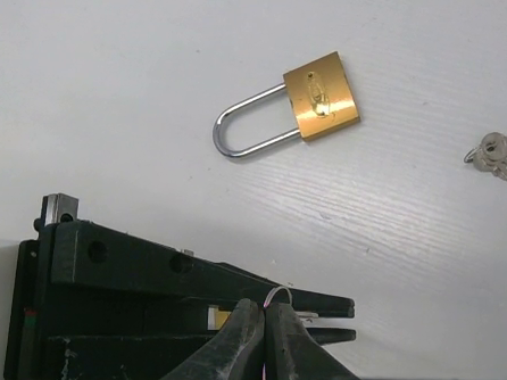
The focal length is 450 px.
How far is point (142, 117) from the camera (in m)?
0.40
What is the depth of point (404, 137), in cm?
32.4
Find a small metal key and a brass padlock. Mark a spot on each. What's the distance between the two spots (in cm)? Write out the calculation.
Small metal key: pixel (496, 151), depth ≈ 30.0 cm
Brass padlock: pixel (316, 88), depth ≈ 33.2 cm
Gap in the image plane ≈ 13.0 cm
Depth gap = 33.2 - 30.0 = 3.2 cm
Straight-line distance = √(gap in the image plane² + depth gap²) = √(13.0² + 3.2²) = 13.4 cm
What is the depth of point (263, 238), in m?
0.35
